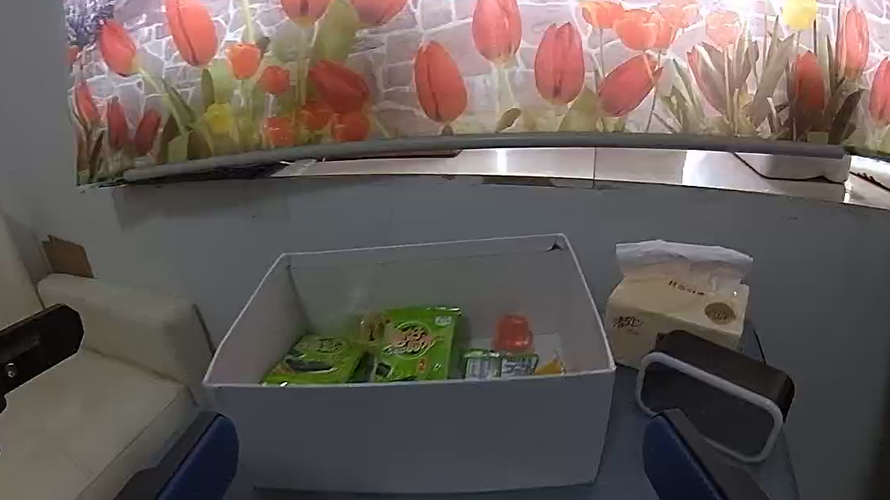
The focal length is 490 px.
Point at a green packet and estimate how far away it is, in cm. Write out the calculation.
Pixel: (419, 336)
Endpoints: (381, 344), (457, 344)
Span in the image = 457 - 381 = 76 px
Actual span ~ 7.3 cm
Distance = focal length * actual span / span in the image = 490 * 7.3 / 76 = 47.1 cm
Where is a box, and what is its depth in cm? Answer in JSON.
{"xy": [459, 434], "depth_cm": 32.0}
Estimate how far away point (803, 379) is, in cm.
58.5
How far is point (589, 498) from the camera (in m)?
0.336
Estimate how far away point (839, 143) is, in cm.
46.7
